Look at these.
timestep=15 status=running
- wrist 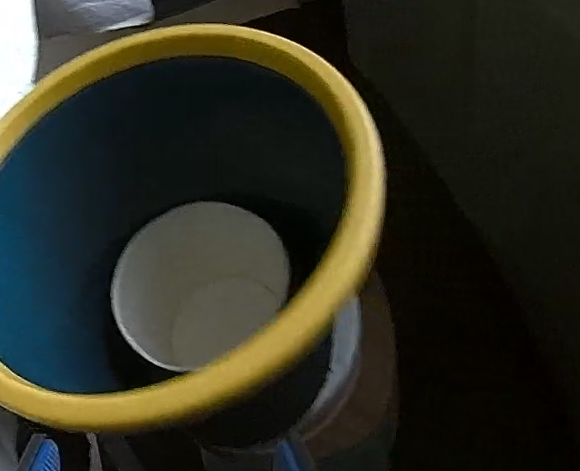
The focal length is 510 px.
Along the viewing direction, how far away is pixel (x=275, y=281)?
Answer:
36.1 cm
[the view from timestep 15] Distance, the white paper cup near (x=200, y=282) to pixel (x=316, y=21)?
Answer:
106.1 cm
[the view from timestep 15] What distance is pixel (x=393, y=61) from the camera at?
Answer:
87.4 cm
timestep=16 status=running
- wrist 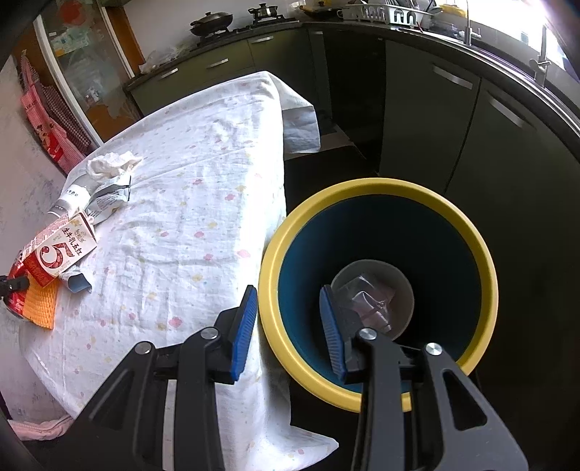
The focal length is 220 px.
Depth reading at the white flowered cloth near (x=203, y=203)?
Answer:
19.5 cm
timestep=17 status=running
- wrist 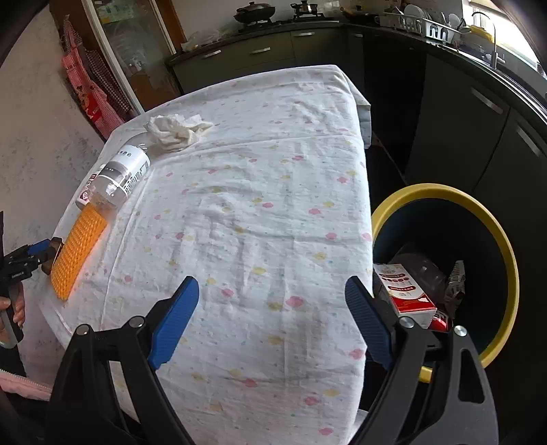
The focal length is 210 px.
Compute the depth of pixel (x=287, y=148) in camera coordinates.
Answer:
22.3 cm
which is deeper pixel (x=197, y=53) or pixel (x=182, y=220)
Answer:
pixel (x=197, y=53)
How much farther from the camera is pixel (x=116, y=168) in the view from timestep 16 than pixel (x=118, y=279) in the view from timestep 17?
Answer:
7.2 cm
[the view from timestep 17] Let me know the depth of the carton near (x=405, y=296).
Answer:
18.4 cm
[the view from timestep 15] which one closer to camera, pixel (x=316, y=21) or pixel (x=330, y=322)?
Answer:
pixel (x=330, y=322)
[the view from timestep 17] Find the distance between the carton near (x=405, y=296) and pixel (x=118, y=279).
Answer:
31.0 cm
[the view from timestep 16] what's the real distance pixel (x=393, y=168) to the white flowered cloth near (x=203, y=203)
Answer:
85.6 cm
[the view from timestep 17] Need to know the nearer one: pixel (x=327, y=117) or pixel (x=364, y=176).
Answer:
pixel (x=364, y=176)
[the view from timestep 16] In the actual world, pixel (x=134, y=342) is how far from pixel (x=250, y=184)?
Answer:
17.1 cm
